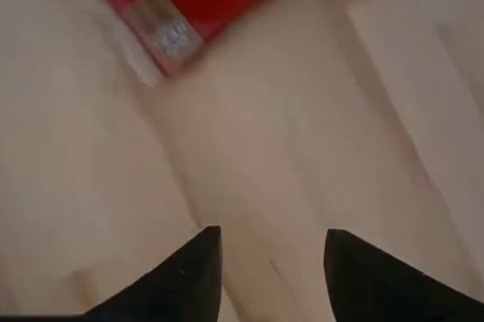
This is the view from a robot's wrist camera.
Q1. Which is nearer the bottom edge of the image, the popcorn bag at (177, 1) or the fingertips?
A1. The fingertips

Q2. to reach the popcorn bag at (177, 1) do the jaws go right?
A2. No

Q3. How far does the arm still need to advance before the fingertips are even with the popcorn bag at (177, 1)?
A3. Approximately 155 mm

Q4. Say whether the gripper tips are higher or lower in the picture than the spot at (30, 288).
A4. Higher

